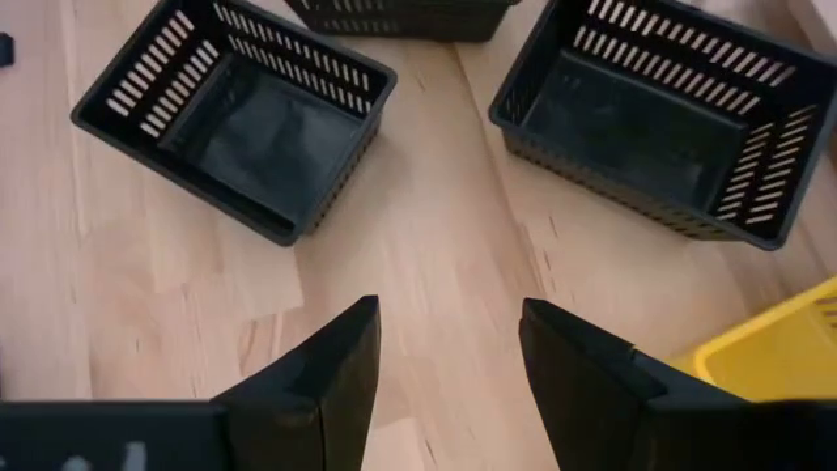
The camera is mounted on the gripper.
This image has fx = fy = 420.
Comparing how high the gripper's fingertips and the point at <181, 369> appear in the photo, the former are higher.
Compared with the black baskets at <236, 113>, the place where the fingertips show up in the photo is lower.
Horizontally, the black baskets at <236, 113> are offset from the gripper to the left.
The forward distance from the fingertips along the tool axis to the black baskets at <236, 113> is 204 mm.
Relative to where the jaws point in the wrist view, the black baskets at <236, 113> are 34 mm up.
